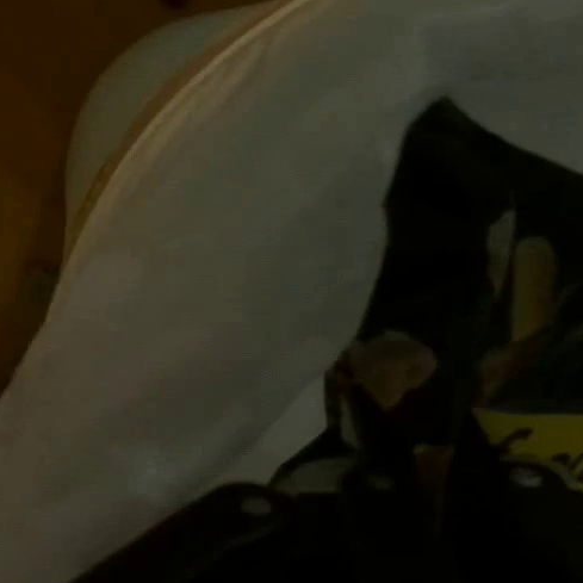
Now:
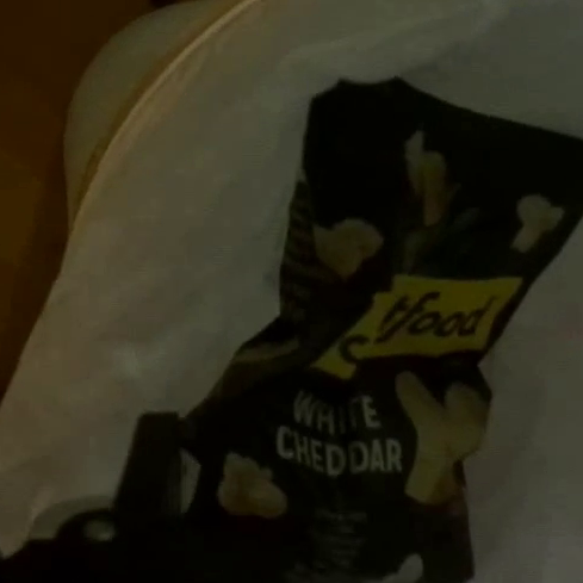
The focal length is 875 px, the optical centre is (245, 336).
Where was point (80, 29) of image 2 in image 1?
[82, 20]
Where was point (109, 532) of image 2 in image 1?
on the gripper
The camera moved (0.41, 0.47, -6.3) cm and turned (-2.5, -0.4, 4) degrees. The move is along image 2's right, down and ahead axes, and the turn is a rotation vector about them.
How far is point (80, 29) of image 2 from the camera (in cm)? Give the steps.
Match in image 1: (82, 20)
Lens distortion: small
With the camera's turn undone = (82, 20) rotated by (2.5, 0.4, -4) degrees = (62, -11)
Shift in y = -11 - 29 = -40 px
Pixels from centre = -11 - 336 = -347 px
Depth = (focal length × move down - pixels from centre × move ahead) / shift = (875 × 0.47 - (-347) × (-6.3)) / (-40) = (411.25 - 2186.1) / (-40) = -1774.85 / (-40) = 44.4 cm
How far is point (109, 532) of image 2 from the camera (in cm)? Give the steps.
Match in image 1: it moves with the camera, so can't triangulate
Depth by eye ≈ 11.6 cm
